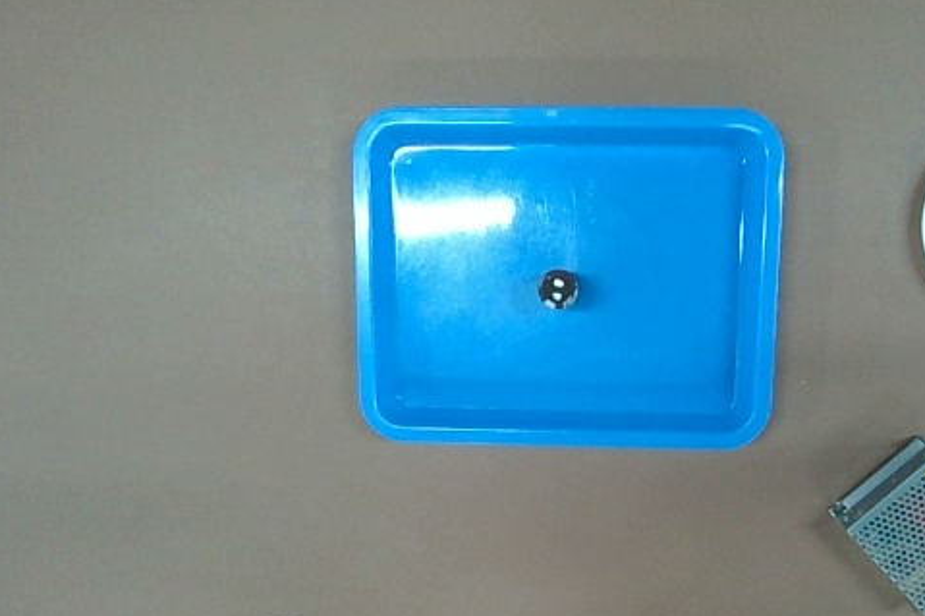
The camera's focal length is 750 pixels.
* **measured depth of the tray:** 61.1 centimetres
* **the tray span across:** 33.4 centimetres
